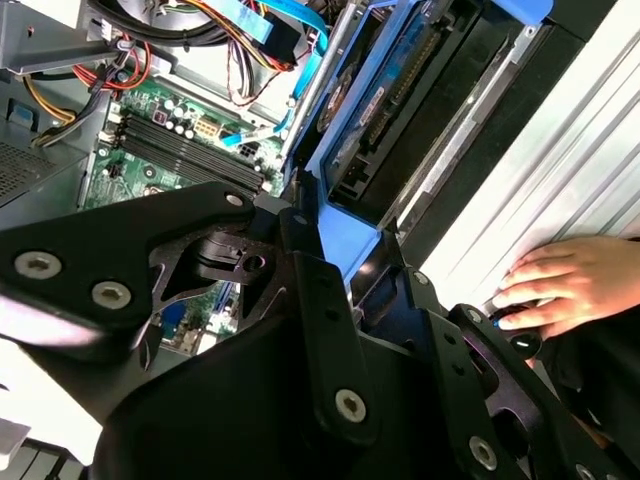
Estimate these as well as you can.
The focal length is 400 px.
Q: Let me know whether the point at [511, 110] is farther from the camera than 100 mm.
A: yep
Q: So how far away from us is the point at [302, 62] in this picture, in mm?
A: 339 mm
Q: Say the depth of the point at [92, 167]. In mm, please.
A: 377 mm
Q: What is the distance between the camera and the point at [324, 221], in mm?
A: 140 mm
